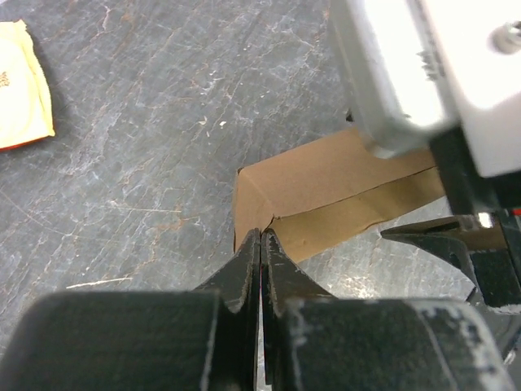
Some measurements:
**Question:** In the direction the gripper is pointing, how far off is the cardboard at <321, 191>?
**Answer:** Looks like 2.0 centimetres.

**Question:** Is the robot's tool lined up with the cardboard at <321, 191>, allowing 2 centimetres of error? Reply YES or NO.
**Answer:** NO.

